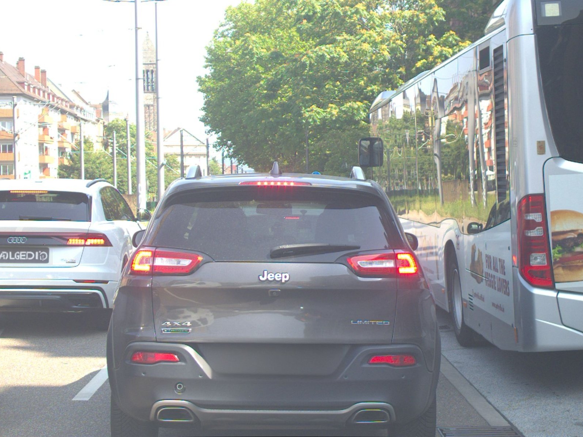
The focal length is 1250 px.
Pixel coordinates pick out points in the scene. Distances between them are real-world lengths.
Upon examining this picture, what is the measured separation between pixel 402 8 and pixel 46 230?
53987 mm

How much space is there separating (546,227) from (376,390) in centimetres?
300

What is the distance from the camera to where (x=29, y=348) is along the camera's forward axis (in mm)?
12149

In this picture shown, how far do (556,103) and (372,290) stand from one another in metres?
3.05

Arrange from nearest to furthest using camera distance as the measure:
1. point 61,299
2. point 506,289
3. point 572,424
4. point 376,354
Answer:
point 376,354 < point 572,424 < point 506,289 < point 61,299

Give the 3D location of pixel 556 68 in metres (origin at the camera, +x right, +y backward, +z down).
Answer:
(1.88, -8.83, -1.05)

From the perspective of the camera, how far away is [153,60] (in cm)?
4503

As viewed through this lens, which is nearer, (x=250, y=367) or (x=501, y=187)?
(x=250, y=367)

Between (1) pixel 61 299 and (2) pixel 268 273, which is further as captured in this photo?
(1) pixel 61 299

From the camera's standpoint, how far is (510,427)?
8.38 meters

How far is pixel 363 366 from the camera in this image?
20.7ft

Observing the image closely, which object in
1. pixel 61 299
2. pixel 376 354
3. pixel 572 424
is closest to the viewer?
pixel 376 354

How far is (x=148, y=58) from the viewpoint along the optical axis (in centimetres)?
4496

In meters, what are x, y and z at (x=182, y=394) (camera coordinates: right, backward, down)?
(-0.55, -6.33, 0.89)

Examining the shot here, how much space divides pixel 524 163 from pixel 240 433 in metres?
3.41

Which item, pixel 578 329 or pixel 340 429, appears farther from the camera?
pixel 578 329

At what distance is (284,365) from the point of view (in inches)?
254

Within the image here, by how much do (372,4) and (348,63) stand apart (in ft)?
14.3

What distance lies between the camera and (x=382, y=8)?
231ft

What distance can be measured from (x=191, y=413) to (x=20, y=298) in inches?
267

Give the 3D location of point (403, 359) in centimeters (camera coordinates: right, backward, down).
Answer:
(57, -636, 71)

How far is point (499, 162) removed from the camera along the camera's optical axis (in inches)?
398

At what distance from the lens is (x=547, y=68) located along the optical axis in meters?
8.71
